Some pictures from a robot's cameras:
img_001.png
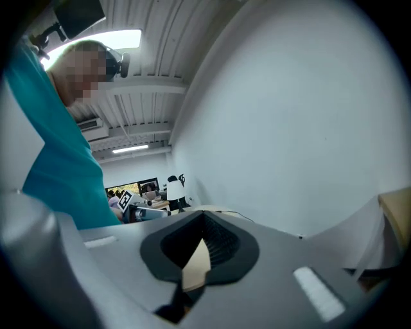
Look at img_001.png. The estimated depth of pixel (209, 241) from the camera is 0.092 m.
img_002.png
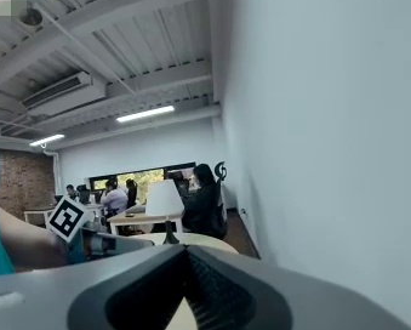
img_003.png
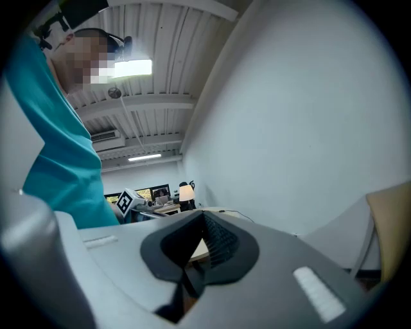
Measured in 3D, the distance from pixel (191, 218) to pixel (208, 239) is 0.034 m.
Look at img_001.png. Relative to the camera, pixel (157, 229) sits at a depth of 0.063 m.
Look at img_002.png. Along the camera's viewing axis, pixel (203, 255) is 0.100 m out.
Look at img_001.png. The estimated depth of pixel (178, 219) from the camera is 0.087 m.
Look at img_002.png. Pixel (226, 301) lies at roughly 0.076 m from the camera.
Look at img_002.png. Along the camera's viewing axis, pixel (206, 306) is 0.089 m out.
